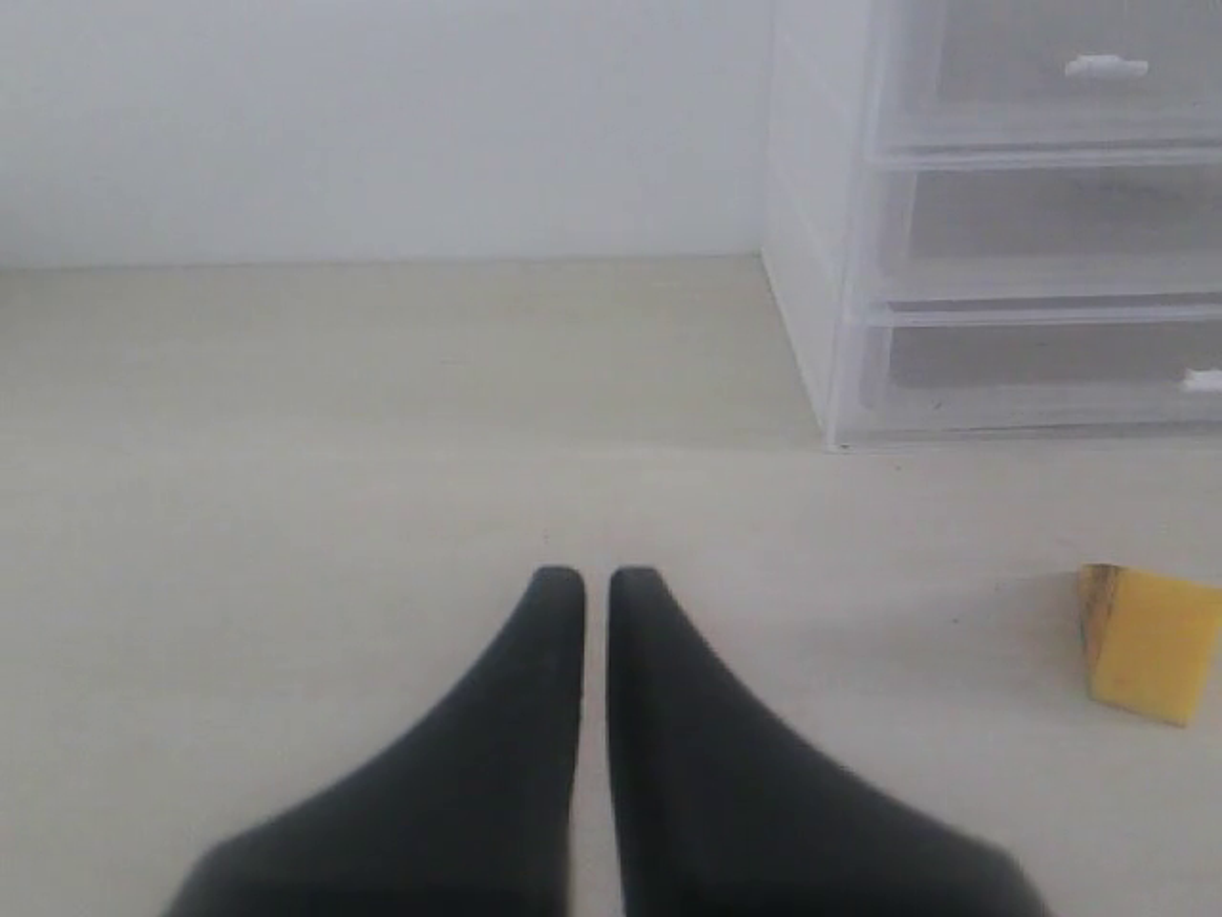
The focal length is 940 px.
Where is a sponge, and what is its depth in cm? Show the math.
Pixel: (1152, 639)
Edges: (1126, 709), (1157, 573)
Size in pixels = sqrt((1157 - 1126)^2 + (709 - 573)^2) = 139 px
Physical size: about 5.0 cm
Depth = focal length * physical size / size in pixels = 940 * 5.0 / 139 = 33.8 cm
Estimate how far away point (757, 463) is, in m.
0.469
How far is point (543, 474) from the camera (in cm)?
46.6
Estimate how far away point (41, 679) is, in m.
0.365
